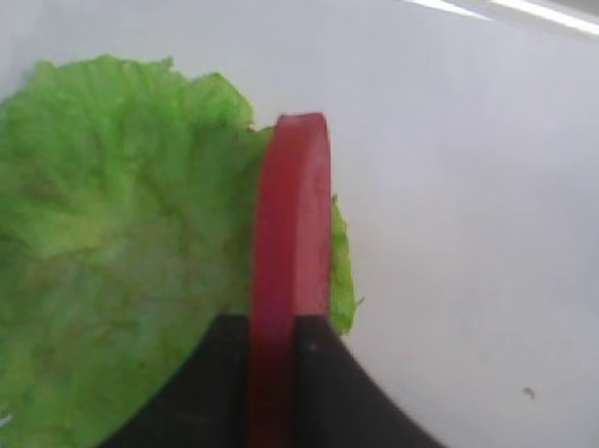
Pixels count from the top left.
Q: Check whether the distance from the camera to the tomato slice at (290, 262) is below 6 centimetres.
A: nope
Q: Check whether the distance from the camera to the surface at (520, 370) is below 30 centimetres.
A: yep
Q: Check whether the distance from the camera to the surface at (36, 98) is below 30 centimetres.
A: yep
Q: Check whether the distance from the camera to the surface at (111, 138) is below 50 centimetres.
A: yep
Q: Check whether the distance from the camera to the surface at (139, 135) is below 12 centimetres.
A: nope
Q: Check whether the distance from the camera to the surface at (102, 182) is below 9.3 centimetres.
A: nope
